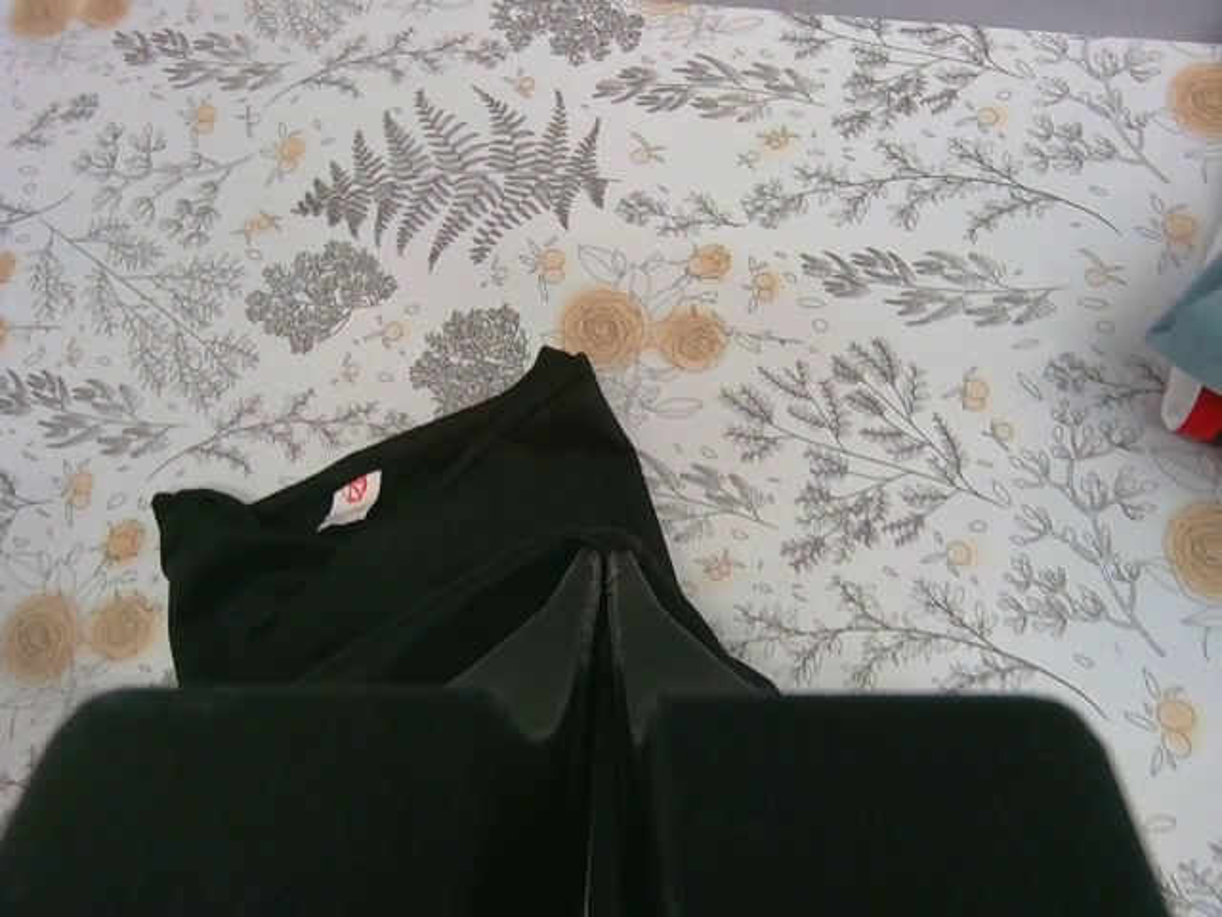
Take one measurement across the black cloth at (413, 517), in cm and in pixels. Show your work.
Actual span ~ 22.2 cm
Edges: (157, 517), (655, 518)
Span in pixels = sqrt((655 - 157)**2 + (518 - 517)**2) = 498 px
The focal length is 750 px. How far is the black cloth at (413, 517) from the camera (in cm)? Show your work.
Depth = focal length * actual span / span in pixels = 750 * 22.2 / 498 = 33.4 cm
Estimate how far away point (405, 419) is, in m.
0.337
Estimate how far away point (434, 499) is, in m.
0.323
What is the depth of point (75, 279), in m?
0.377
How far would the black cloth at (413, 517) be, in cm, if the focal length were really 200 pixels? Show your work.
Depth = focal length * actual span / span in pixels = 200 * 22.2 / 498 = 8.9 cm
